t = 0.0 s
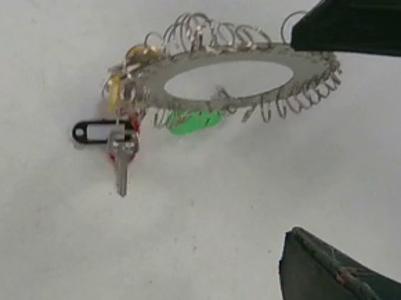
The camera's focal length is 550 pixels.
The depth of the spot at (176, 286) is 420 millimeters.
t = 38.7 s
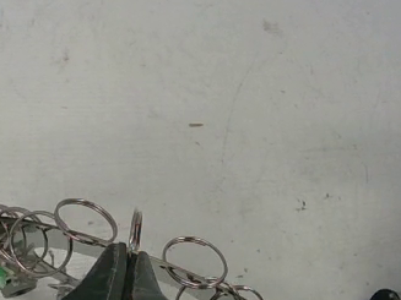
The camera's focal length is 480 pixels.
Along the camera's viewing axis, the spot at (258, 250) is 391 millimeters out.
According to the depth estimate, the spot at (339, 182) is 433 millimeters from the camera.
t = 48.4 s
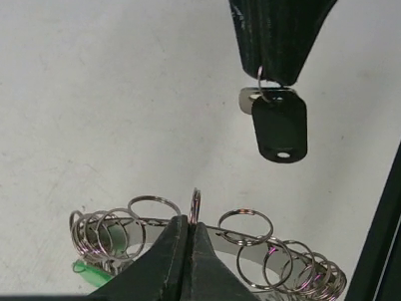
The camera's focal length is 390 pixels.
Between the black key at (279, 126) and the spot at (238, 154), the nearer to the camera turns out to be the black key at (279, 126).
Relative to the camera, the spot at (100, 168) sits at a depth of 426 millimeters.
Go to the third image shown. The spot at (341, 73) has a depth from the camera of 454 millimeters.
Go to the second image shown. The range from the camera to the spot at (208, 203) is 396 millimeters.
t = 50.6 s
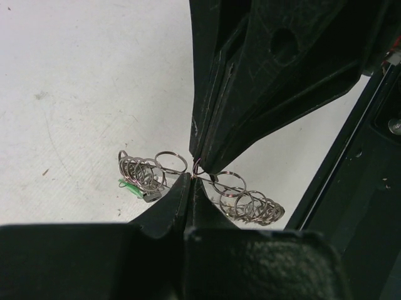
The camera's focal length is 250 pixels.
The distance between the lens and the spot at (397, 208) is 378 millimeters.
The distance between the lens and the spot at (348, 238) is 365 millimeters.
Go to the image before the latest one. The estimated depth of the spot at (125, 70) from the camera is 480 millimeters.
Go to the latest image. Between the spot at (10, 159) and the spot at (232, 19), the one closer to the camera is the spot at (232, 19).
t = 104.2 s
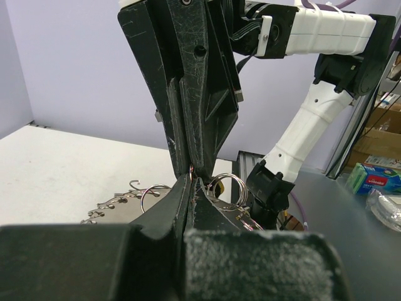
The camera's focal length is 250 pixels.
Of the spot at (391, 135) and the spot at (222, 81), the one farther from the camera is the spot at (391, 135).
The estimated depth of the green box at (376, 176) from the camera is 680 millimeters.
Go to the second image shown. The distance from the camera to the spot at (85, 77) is 411 millimeters.
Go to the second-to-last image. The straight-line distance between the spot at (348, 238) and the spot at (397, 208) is 96 millimeters.
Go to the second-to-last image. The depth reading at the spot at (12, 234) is 33 millimeters.
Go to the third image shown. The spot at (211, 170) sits 414 millimeters from the camera.
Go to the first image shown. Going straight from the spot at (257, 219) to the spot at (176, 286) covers 104 millimeters.
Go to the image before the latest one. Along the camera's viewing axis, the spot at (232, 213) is 261 millimeters out.
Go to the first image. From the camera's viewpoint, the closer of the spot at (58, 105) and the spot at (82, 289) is the spot at (82, 289).
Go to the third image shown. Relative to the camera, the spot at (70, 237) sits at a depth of 395 millimeters.
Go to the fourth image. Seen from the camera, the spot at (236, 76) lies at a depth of 80 millimeters.
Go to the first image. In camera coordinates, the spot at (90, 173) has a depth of 429 millimeters.
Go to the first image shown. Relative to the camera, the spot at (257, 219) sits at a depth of 484 millimeters.
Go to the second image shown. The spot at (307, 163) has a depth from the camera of 433 millimeters.
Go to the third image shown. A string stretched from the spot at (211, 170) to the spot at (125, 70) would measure 169 millimeters.
